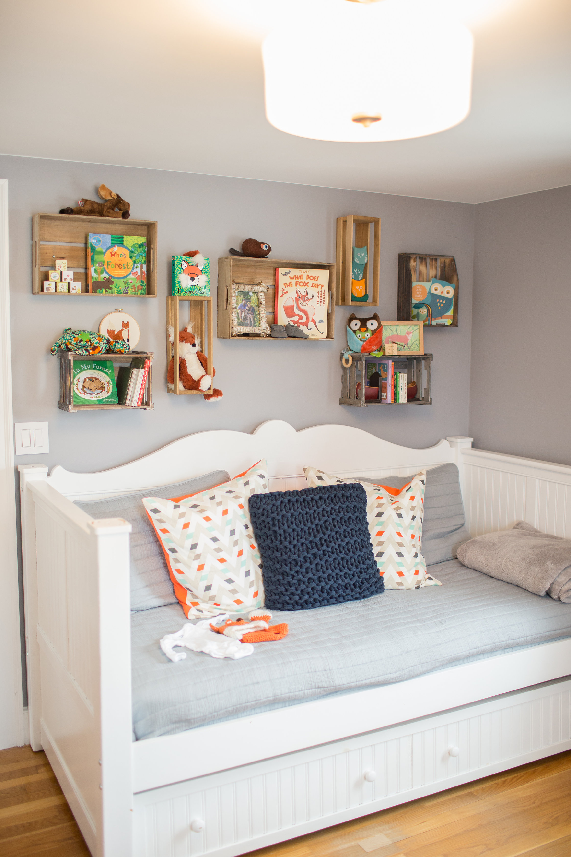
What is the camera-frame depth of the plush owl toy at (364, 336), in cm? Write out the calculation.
Opposite edges: (375, 312), (375, 352)
True size parallel to the image plane ≈ 17.5 cm
Size in pixels = 352 − 312 = 40 px
Focal length ≈ 690 px
Distance = focal length × true size / size in pixels = 690 × 17.5 / 40 = 301.9 cm
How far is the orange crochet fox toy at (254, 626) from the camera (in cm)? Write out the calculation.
Opposite edges: (212, 631), (285, 623)
True size parallel to the image plane ≈ 23.1 cm
Size in pixels = √((285 − 212)² + (631 − 623)²) = 73 px
Distance = focal length × true size / size in pixels = 690 × 23.1 / 73 = 218.3 cm
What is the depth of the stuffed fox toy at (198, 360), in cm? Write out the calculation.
Opposite edges: (184, 327), (216, 400)
True size parallel to the image plane ≈ 31.2 cm
Size in pixels = √((216 − 184)² + (400 − 327)²) = 80 px
Distance = focal length × true size / size in pixels = 690 × 31.2 / 80 = 269.1 cm
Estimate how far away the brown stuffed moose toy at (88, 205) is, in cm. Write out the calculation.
Opposite edges: (60, 209), (129, 215)
True size parallel to the image plane ≈ 25.1 cm
Size in pixels = √((129 − 60)² + (215 − 209)²) = 69 px
Distance = focal length × true size / size in pixels = 690 × 25.1 / 69 = 251.0 cm
